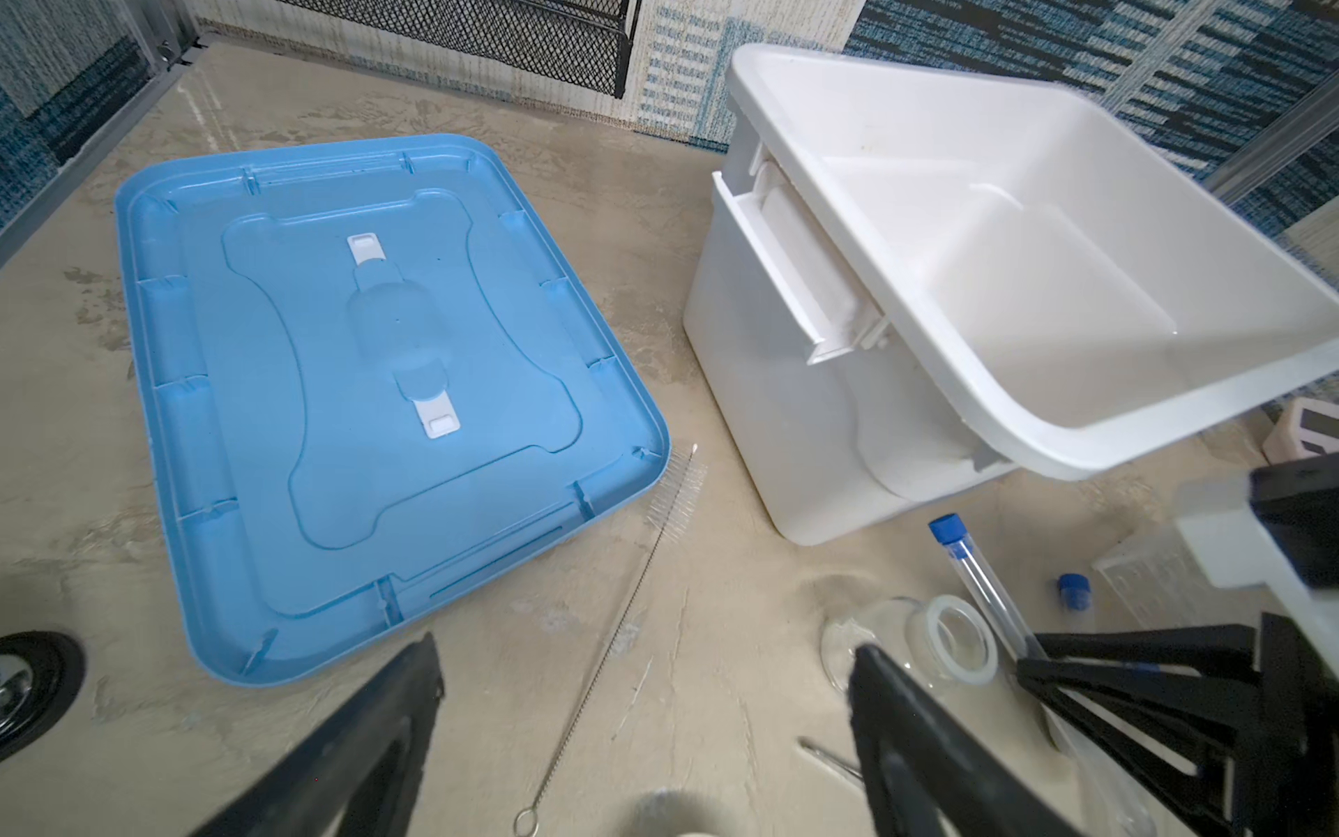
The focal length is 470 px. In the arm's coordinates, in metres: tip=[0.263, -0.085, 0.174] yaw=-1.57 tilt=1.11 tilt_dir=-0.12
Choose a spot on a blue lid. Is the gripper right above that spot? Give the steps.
Blue lid: pixel (402, 413)
Where the gripper would land: (556, 730)
Gap right in the picture ≈ -0.105 m
Gap up in the picture ≈ 0.144 m
Picture right, in the arm's axes = (cos(yaw), sin(yaw)) = (cos(-1.57), sin(-1.57)) = (0.001, -1.000)
Picture up, in the arm's axes = (-sin(yaw), cos(yaw)) = (1.000, 0.001)
Move = gap right × picture right + gap up × picture up = -0.105 × (0.001, -1.000) + 0.144 × (1.000, 0.001) = (0.144, 0.105) m
Target = tip + move = (0.263, -0.085) + (0.144, 0.105) = (0.407, 0.020) m
Distance to move = √(0.144² + 0.105²) = 0.178 m
Lined up (within 0.02 m)? 0.178 ≥ 0.02, so no
